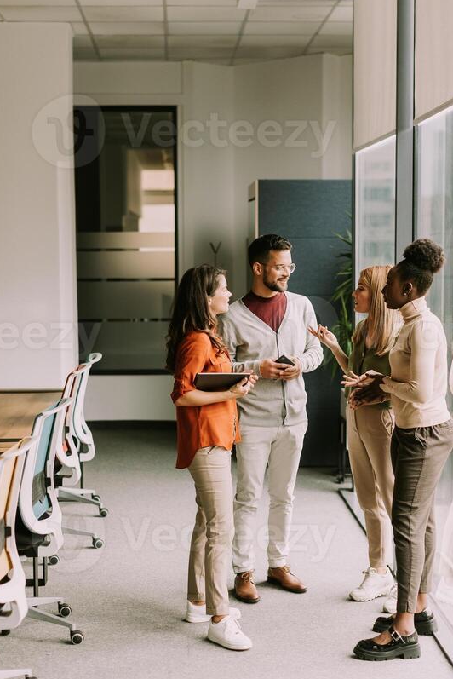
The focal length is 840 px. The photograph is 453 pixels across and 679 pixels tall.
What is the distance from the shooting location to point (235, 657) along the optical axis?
3502 millimetres

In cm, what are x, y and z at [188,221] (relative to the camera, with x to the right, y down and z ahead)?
(-38, -119, 846)

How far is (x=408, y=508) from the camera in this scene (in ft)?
10.9

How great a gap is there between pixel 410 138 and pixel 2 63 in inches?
158

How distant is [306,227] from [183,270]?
2.05 meters

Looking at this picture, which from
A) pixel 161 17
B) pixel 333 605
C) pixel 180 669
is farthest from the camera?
pixel 161 17

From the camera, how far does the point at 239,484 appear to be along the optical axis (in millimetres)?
4127

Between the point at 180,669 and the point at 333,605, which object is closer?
the point at 180,669

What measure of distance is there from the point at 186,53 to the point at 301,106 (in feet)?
3.93

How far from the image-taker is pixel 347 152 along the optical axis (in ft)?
25.8

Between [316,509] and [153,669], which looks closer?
[153,669]

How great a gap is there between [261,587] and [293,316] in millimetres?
1405

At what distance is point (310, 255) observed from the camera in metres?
6.79

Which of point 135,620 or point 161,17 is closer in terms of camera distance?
point 135,620

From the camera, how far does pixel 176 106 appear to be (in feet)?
27.6

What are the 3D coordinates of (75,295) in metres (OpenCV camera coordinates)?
(-1.39, -0.41, 7.70)

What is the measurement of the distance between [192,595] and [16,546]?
0.98 m

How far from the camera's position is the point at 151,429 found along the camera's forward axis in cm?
862

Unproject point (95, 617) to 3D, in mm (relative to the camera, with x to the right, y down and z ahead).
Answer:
(-618, 1313, 3950)

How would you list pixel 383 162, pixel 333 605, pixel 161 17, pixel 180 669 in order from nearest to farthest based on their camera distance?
pixel 180 669, pixel 333 605, pixel 383 162, pixel 161 17

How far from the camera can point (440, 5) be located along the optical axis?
11.9 feet

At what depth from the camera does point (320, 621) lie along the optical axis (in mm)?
3862

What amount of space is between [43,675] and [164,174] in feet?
19.9
